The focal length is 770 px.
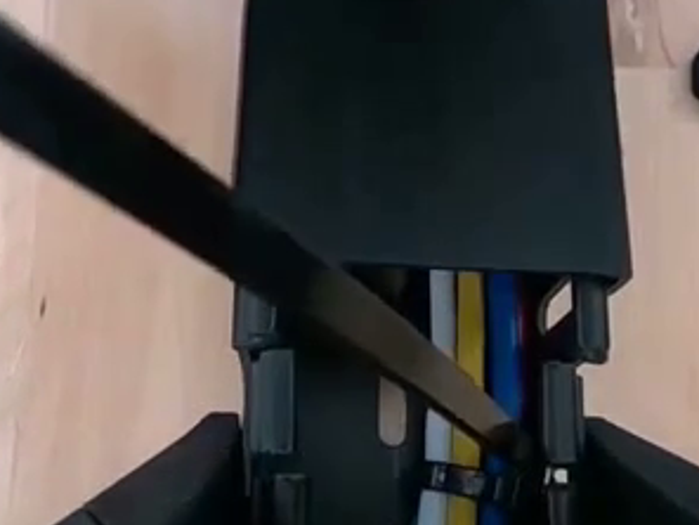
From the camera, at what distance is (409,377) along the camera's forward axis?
7.8cm

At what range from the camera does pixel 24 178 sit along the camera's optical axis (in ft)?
0.48

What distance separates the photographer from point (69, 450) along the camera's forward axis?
12.8 centimetres

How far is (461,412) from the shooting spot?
3.45 inches

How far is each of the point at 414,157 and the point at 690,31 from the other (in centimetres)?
10.5

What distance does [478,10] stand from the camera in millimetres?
103

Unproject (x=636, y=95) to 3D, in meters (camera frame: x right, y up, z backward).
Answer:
(0.059, 0.034, -0.162)

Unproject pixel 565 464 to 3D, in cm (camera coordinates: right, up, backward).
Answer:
(2.7, -2.5, -9.3)

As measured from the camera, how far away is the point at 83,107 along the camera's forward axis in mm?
45

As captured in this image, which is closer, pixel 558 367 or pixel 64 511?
pixel 558 367

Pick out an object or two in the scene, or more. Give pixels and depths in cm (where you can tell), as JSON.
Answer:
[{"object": "duct", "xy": [426, 57], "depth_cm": 10.0}, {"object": "cables", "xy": [471, 318]}, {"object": "zip tie", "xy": [466, 478]}]

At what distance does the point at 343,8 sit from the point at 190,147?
0.191 feet

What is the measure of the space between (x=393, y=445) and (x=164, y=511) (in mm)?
38

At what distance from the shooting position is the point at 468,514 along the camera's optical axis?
0.10 metres

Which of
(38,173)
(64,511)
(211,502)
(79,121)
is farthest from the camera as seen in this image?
(38,173)

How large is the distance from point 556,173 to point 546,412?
30mm

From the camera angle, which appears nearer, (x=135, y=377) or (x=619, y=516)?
(x=619, y=516)

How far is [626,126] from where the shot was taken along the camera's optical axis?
15.9 centimetres
